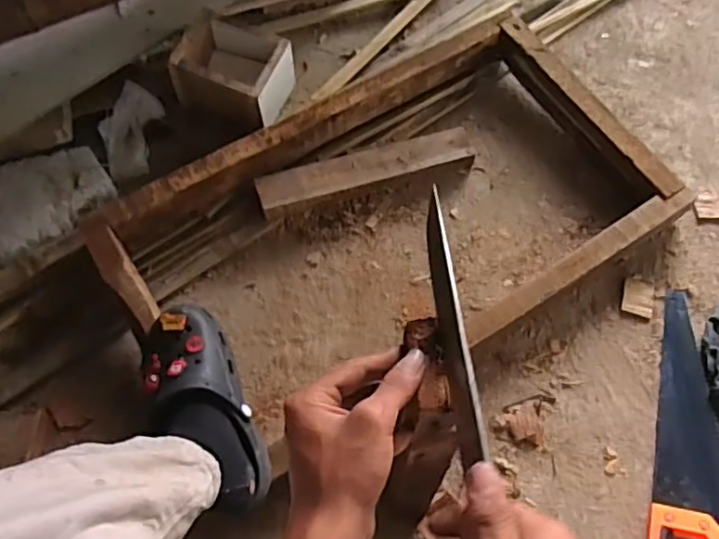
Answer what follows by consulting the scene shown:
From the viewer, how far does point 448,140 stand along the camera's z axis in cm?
98.8

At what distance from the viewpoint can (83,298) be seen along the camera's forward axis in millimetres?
914

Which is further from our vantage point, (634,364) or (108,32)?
(108,32)

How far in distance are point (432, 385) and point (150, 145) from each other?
2.696 ft

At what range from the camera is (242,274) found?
3.091 ft

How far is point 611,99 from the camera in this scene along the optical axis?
1.053m

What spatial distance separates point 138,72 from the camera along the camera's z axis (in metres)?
1.106

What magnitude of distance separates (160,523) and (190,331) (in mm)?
261

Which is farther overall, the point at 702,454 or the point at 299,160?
the point at 299,160

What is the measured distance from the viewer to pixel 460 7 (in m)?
1.193

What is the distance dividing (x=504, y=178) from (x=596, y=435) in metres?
0.427

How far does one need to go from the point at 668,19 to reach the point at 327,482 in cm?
116.7

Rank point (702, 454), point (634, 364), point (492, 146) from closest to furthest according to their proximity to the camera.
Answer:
point (702, 454)
point (634, 364)
point (492, 146)

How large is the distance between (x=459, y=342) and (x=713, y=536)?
0.529 metres

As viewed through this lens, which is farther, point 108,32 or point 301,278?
point 108,32

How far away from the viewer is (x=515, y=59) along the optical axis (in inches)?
41.21

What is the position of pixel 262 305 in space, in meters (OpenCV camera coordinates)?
(-0.139, 0.053, 0.914)

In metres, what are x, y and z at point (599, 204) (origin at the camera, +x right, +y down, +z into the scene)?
(0.373, -0.101, 0.941)

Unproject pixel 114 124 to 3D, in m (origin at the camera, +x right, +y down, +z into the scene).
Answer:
(-0.404, -0.240, 1.074)

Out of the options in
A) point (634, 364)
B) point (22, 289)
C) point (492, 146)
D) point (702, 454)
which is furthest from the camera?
point (492, 146)

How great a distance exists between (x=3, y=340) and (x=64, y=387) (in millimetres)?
116

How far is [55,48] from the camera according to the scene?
1072 mm

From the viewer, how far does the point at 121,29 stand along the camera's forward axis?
43.43 inches
